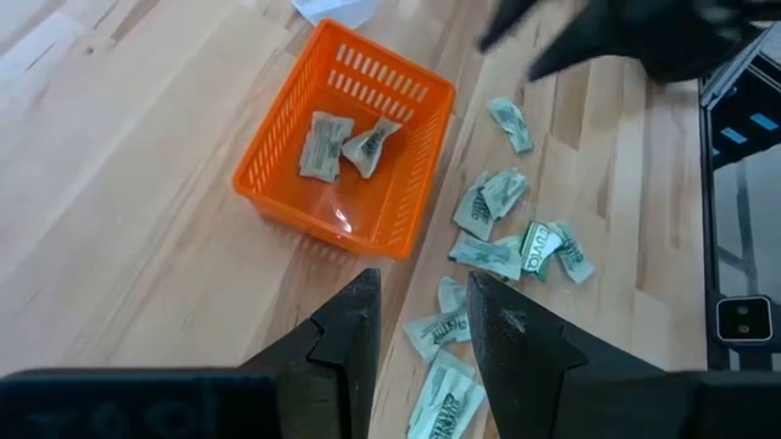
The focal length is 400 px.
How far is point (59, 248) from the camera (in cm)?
22.8
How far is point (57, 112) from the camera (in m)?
0.251
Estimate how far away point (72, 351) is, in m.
0.215
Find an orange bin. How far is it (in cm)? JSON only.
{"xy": [345, 144], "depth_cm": 30.7}
